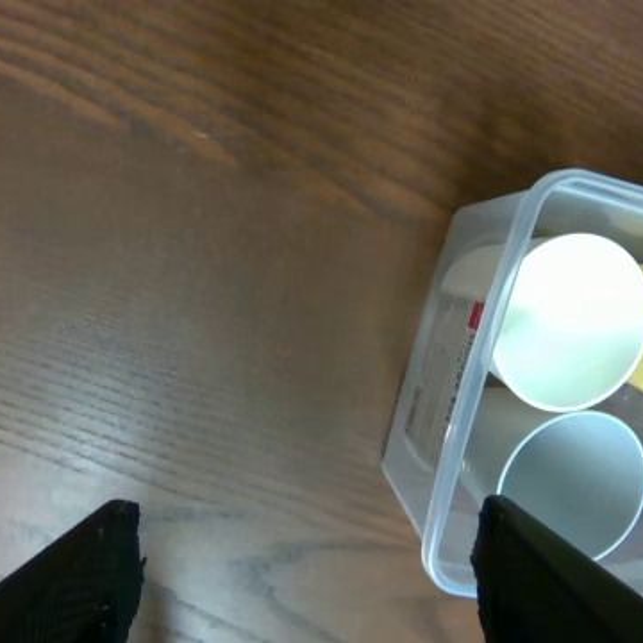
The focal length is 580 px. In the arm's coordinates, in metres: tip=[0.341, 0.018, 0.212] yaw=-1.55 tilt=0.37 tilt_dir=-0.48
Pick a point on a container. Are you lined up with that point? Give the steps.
Container: pixel (436, 429)
Going straight down, the gripper lands at: (216, 330)
Offset right in the picture ≈ 0.093 m
Offset up in the picture ≈ -0.035 m
Picture right, in the arm's axes = (cos(yaw), sin(yaw)) = (cos(-1.55), sin(-1.55)) = (0.021, -1.000)
Picture up, in the arm's axes = (-sin(yaw), cos(yaw)) = (1.000, 0.021)
Move = offset right × picture right + offset up × picture up = 0.093 × (0.021, -1.000) + (-0.035) × (1.000, 0.021) = (-0.033, -0.094) m
Target = tip + move = (0.341, 0.018) + (-0.033, -0.094) = (0.308, -0.076) m
Length of the move = √((-0.033)² + (-0.094)²) = 0.100 m
Lined up (within 0.02 m)? 0.100 ≥ 0.02, so no
